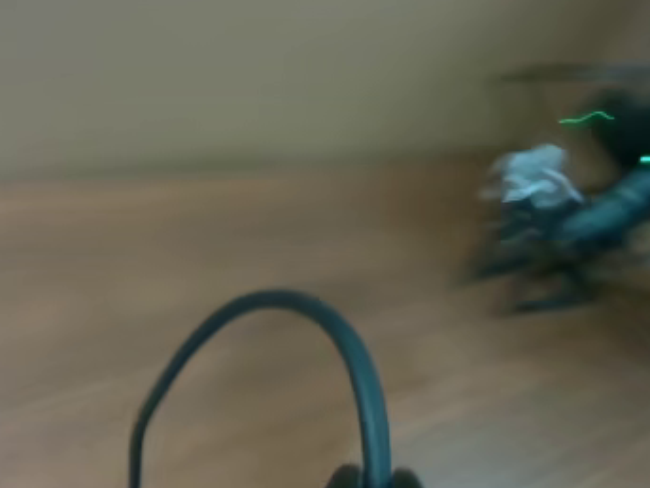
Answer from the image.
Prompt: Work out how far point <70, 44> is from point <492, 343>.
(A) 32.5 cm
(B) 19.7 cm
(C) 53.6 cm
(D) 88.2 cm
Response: (C)

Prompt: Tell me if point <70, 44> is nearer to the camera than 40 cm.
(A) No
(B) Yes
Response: (A)

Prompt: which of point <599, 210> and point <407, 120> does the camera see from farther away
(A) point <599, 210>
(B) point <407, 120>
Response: (B)

